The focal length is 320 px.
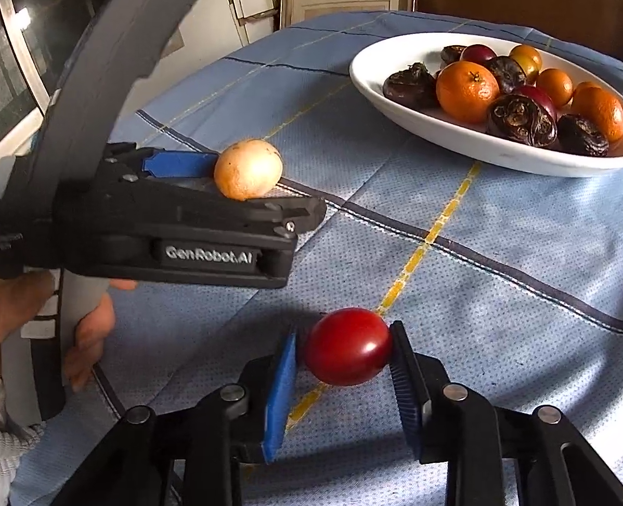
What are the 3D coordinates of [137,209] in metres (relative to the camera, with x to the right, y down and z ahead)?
(-0.054, -0.013, 0.087)

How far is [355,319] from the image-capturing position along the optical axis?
0.110 m

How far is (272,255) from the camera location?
107 millimetres

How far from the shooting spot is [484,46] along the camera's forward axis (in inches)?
8.51

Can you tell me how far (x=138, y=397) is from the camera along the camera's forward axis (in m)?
0.129

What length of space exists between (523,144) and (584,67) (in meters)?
0.377

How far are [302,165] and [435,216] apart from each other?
0.321 feet

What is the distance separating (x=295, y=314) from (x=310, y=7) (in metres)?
1.461

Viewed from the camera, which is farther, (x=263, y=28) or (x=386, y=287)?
(x=263, y=28)

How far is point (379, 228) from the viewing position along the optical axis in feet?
0.544

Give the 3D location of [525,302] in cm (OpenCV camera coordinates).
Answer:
(9.6, 2.3, 12.1)

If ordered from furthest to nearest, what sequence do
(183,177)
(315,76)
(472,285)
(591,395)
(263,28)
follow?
(263,28), (315,76), (183,177), (472,285), (591,395)

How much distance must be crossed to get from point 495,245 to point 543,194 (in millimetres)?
58

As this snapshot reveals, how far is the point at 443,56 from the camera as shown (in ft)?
0.871

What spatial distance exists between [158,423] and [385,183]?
168mm

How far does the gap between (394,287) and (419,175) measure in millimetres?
81

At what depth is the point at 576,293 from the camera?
0.373ft

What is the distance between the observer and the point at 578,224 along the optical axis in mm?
137

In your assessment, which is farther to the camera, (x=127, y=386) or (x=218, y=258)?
(x=127, y=386)

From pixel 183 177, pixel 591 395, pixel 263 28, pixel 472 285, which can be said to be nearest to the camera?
pixel 591 395

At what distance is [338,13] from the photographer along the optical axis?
55.3 cm

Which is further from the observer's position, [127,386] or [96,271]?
[127,386]

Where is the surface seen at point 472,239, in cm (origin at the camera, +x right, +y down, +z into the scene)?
(8.1, -0.7, 14.7)
